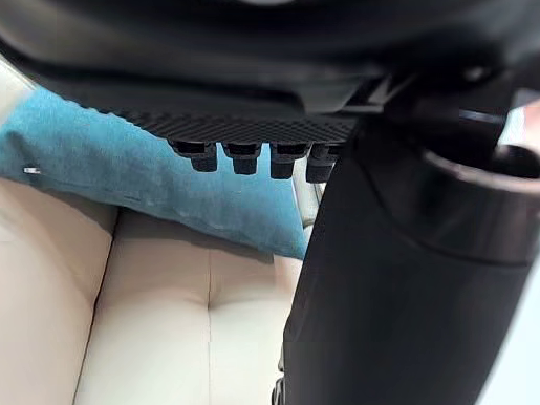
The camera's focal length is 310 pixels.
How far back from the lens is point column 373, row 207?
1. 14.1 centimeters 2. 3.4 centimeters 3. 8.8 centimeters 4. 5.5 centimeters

4

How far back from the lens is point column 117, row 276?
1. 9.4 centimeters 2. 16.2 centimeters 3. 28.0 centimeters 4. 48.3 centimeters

4

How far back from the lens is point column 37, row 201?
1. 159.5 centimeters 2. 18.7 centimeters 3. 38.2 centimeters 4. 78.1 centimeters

3

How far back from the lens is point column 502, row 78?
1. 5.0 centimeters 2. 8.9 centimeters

1

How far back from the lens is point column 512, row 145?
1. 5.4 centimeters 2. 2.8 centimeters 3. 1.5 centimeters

1

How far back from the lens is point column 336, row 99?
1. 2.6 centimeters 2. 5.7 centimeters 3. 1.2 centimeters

2

